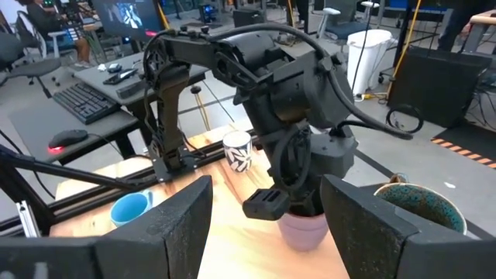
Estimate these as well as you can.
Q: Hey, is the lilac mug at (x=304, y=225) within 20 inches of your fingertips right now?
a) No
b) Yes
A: b) Yes
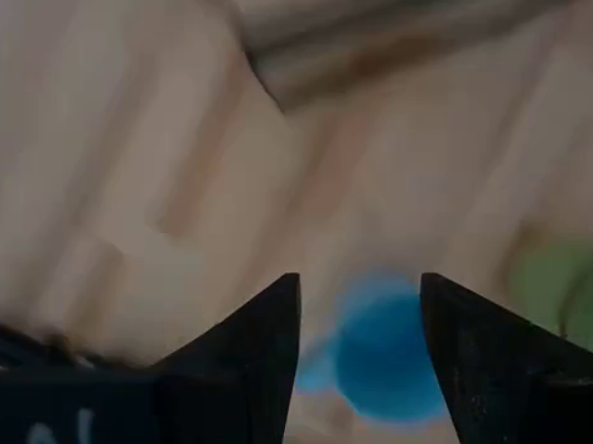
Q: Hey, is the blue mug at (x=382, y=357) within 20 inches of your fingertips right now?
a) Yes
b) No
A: a) Yes
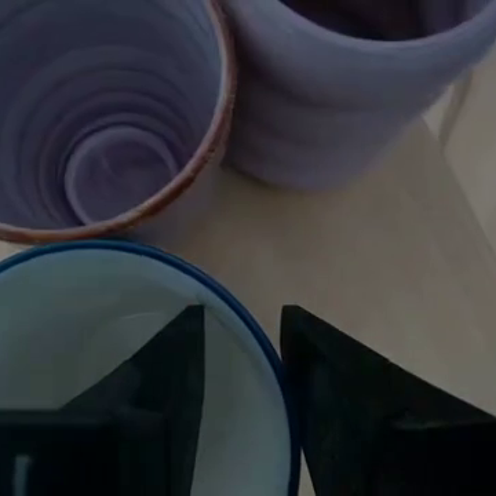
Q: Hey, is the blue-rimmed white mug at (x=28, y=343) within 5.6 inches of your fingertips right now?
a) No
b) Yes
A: b) Yes
